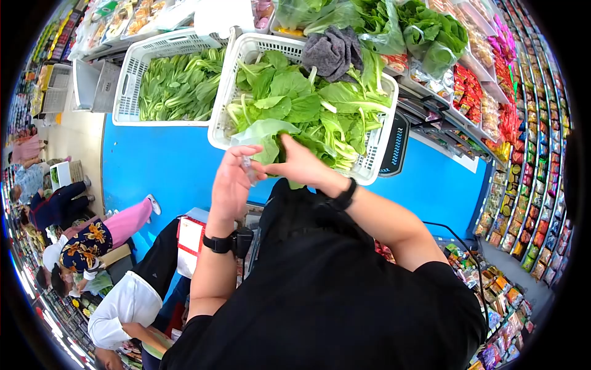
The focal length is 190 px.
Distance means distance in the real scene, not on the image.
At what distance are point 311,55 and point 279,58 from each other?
161 millimetres

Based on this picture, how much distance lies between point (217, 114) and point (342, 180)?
18.17 inches

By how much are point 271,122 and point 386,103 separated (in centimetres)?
41.6

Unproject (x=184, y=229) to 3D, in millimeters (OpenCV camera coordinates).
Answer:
(-771, 376, 1173)

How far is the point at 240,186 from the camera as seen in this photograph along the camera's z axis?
14.42 inches

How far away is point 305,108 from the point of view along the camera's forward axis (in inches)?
24.83

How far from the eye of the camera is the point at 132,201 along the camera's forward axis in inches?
59.71

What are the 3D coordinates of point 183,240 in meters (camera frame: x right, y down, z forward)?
(-0.790, 0.462, 1.178)

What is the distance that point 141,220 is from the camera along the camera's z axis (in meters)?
1.306

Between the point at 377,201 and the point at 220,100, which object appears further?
the point at 220,100

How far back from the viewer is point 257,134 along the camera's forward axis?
0.508 meters

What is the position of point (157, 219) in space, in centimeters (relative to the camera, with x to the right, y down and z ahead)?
(-145.5, 46.3, 165.0)

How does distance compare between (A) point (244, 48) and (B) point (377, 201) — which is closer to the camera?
(B) point (377, 201)

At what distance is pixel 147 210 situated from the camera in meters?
1.402

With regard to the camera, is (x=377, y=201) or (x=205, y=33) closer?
(x=377, y=201)

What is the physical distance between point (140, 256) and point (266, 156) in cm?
239.6

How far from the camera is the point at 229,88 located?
23.53 inches

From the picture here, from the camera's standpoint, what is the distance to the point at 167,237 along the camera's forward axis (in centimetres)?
120.7

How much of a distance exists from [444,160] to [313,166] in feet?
7.293

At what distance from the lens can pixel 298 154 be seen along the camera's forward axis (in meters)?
0.397

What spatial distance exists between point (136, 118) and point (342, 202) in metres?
1.068
